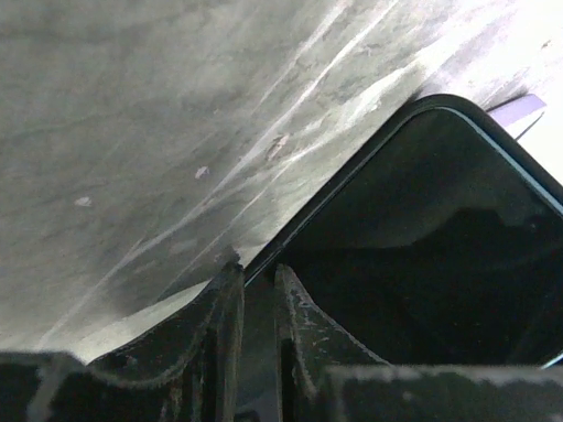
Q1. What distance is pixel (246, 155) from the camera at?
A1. 9.4 centimeters.

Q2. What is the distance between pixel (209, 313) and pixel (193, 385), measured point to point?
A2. 3.1 centimeters.

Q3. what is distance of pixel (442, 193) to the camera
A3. 13.5 centimeters.

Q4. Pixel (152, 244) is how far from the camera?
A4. 9.9 centimeters.

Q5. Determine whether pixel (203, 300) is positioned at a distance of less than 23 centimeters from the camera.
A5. Yes.

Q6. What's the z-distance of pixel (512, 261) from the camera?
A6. 13.7 centimeters.

